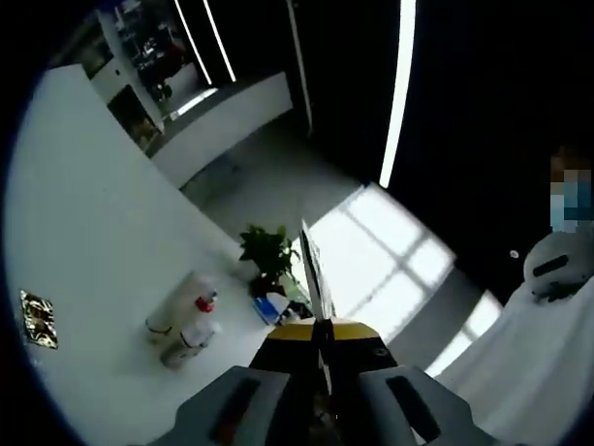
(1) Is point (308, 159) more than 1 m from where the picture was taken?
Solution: Yes
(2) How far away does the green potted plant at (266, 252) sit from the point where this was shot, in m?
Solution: 1.06 m
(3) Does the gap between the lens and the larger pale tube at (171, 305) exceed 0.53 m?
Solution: No
